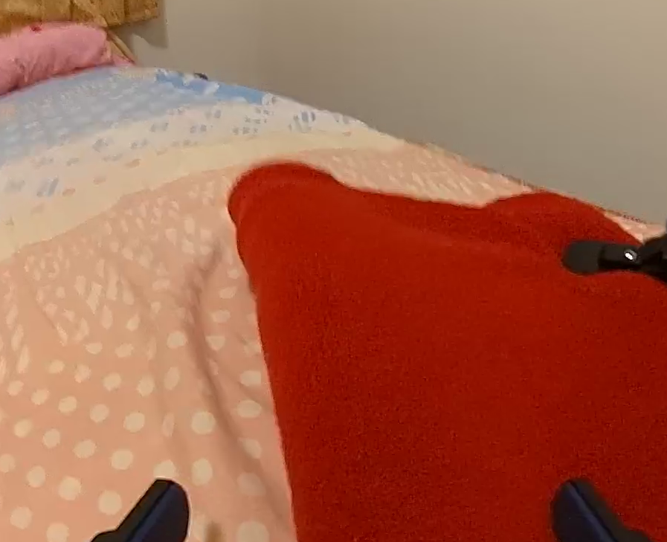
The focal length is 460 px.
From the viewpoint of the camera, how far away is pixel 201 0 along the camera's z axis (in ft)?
5.433

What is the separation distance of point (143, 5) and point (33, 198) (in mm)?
1552

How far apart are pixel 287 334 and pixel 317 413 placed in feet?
0.112

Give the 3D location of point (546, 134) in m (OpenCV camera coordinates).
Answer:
(0.584, -0.412, 1.163)

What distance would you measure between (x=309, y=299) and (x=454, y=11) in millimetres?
1372

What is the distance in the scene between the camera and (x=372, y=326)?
0.148 meters

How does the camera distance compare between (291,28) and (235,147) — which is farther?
(291,28)

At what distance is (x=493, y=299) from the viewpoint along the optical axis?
16.0cm

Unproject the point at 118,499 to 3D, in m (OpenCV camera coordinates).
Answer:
(-0.080, 0.078, 0.137)

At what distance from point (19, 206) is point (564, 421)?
0.450m

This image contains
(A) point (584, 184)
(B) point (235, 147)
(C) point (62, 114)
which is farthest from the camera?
(A) point (584, 184)

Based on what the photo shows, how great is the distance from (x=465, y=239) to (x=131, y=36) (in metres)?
1.897

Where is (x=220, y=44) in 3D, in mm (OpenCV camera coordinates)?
(-506, -1024, 1828)

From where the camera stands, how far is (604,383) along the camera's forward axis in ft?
0.415

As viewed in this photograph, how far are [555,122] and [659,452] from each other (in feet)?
4.058

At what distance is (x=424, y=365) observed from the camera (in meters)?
0.135

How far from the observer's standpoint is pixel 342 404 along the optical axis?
0.126 meters

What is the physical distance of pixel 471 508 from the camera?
99mm

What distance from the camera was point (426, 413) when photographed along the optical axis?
4.82 inches

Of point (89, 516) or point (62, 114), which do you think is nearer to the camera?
point (89, 516)

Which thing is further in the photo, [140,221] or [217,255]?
[140,221]

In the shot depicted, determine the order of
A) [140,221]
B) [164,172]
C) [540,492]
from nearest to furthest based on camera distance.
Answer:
1. [540,492]
2. [140,221]
3. [164,172]

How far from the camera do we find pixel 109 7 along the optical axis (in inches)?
53.83
